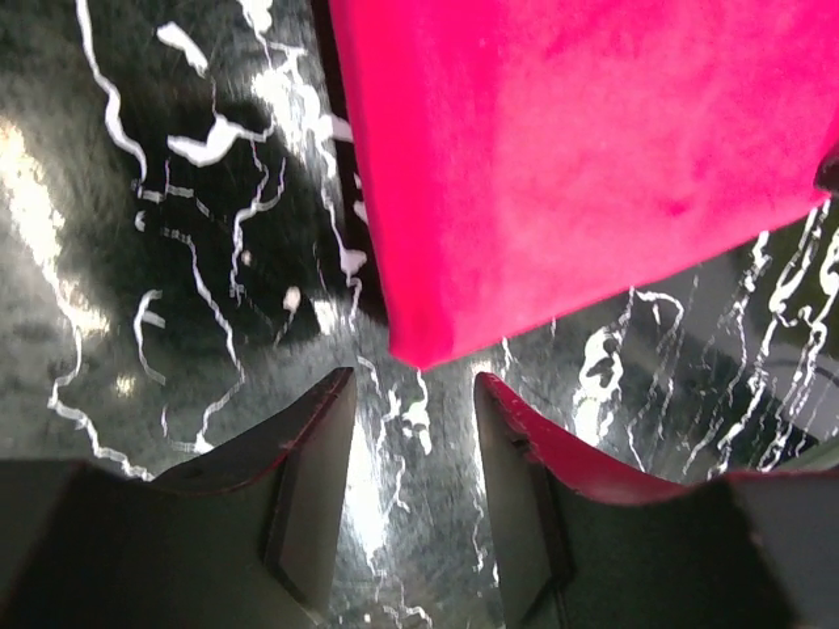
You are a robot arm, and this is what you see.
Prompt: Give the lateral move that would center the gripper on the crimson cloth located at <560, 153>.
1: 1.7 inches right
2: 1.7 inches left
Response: 1

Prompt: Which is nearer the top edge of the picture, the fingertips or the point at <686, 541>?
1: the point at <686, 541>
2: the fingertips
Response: 2

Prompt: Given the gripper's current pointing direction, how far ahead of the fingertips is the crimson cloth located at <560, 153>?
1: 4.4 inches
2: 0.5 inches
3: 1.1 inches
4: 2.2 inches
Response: 4

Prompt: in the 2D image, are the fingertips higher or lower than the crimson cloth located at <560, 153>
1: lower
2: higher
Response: 1

